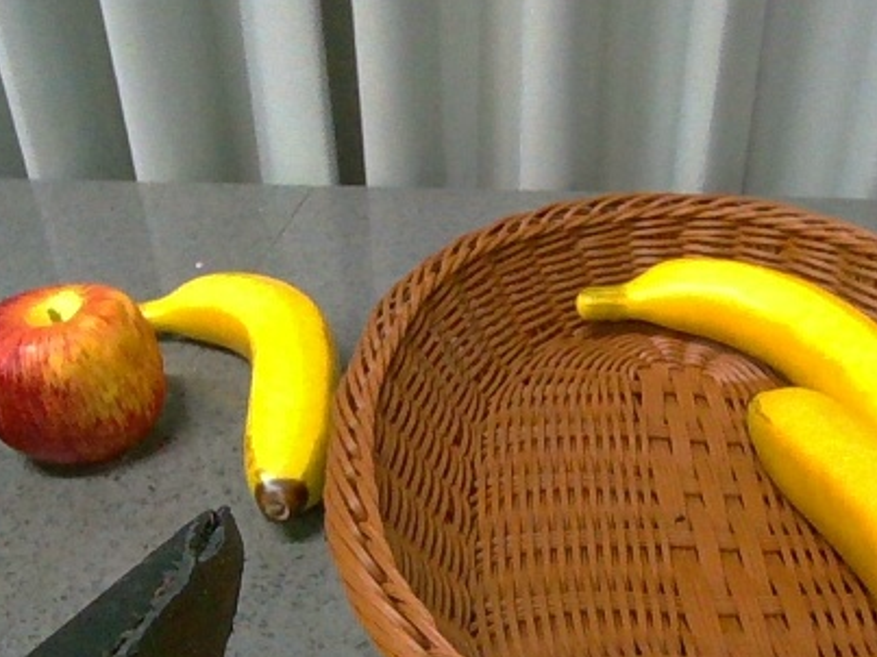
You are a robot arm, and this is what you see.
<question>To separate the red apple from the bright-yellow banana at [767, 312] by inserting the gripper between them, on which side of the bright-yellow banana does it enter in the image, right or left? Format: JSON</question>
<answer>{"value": "left"}</answer>
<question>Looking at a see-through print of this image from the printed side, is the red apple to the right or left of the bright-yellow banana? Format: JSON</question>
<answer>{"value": "left"}</answer>
